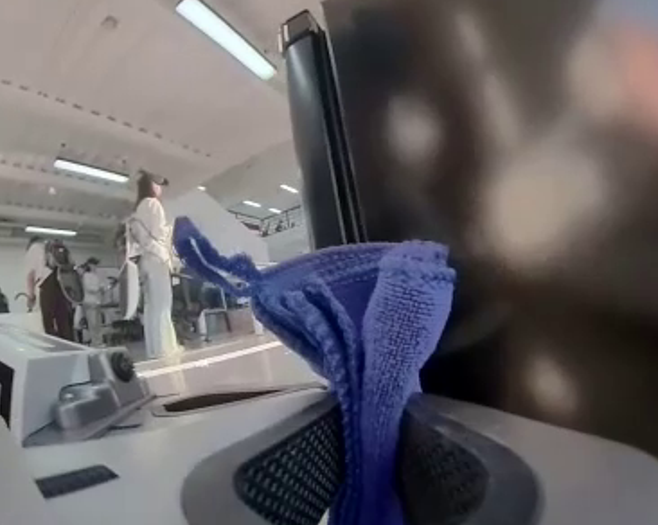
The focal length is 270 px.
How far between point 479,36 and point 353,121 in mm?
84

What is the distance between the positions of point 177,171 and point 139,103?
5.918 ft

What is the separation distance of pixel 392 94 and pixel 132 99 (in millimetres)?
4075

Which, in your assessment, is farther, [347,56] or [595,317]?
[347,56]

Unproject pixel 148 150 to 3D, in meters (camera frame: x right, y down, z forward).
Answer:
(-2.888, -1.734, 3.782)

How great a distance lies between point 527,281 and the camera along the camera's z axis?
0.338 feet

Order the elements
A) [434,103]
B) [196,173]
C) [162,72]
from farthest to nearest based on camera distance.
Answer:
1. [196,173]
2. [162,72]
3. [434,103]

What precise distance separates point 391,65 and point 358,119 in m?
0.04

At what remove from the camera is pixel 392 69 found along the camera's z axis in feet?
0.41

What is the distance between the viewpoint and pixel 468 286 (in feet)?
0.38

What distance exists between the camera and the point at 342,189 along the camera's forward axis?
13.9 cm

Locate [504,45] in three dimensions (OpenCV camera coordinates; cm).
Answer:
(8.7, -11.4, 10.0)

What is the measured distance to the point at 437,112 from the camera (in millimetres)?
117

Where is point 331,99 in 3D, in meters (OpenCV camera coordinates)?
(0.000, -0.094, 0.144)

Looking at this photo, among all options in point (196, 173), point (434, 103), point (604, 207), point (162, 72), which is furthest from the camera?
point (196, 173)

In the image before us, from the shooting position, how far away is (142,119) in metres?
3.12

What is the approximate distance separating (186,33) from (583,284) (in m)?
3.37

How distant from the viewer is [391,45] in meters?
0.12

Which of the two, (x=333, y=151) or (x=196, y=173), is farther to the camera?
(x=196, y=173)

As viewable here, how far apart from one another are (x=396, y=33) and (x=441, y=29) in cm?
2.6

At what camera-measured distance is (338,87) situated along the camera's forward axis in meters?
0.14

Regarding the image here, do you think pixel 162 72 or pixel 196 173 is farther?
pixel 196 173

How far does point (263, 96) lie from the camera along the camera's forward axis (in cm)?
316.2
